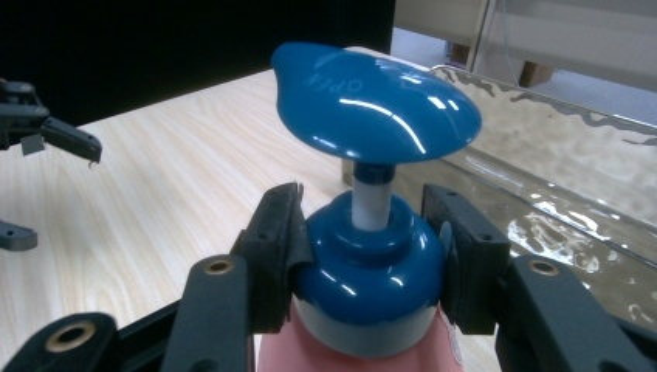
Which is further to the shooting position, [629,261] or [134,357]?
[629,261]

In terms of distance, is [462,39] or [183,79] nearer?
[183,79]

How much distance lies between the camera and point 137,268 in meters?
0.255

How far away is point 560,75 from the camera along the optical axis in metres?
2.166

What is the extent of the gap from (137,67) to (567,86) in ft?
7.533

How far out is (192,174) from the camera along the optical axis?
344 mm

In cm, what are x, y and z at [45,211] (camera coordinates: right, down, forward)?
(-25.9, 2.4, 30.7)

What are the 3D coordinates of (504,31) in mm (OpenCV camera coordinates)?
(785, -686, 1489)

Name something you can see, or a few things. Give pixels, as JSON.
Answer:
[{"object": "pink pump bottle", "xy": [371, 256]}]

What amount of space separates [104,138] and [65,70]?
42.2 centimetres

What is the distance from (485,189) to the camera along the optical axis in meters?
0.203

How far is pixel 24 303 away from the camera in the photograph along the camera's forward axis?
0.234 m

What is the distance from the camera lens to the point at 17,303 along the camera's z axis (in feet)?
0.769

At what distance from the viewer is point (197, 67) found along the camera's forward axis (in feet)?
3.155

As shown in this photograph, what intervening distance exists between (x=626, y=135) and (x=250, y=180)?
32.5 cm

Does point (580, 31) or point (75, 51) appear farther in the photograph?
point (580, 31)

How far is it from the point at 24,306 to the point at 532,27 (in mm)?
1757

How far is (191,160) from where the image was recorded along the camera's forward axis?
14.33 inches
